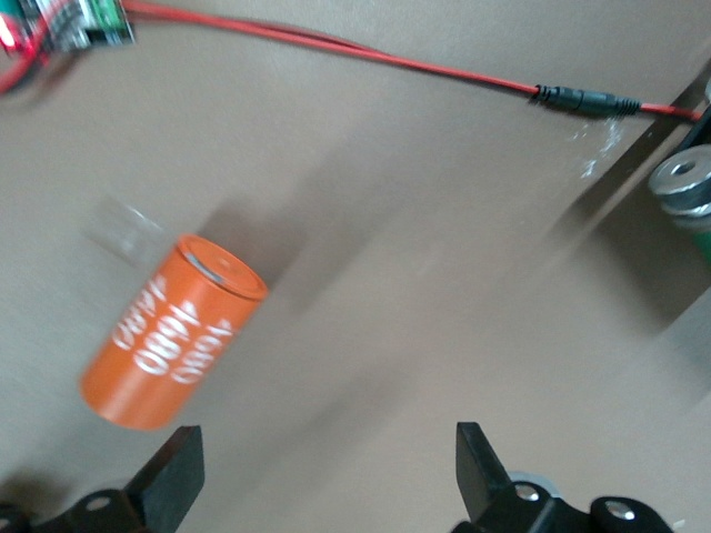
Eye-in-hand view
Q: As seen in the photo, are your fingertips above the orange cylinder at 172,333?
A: no
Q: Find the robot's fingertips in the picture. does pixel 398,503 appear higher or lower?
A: lower
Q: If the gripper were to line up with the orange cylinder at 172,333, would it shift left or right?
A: left
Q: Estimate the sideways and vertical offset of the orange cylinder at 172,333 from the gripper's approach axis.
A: left 6.7 cm, up 3.5 cm
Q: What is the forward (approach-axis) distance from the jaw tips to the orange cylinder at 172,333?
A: approx. 1.6 cm
